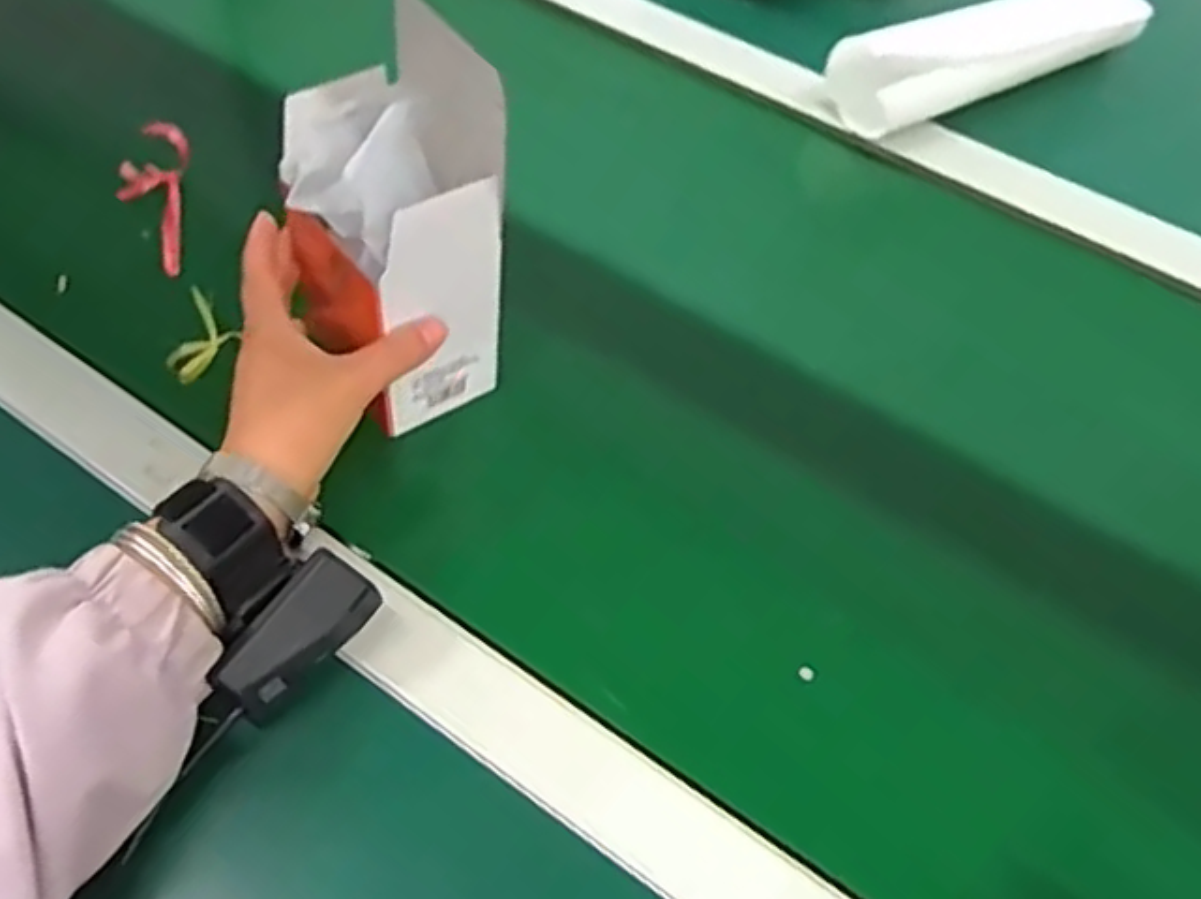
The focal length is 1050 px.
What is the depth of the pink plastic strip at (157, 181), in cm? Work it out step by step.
Endpoints: (177, 124), (163, 273)
Real size ≈ 8.4 cm
Size in pixels = √((177 - 163)² + (273 - 124)²) = 150 px
Distance = focal length × real size / size in pixels = 1050 × 8.4 / 150 = 58.8 cm
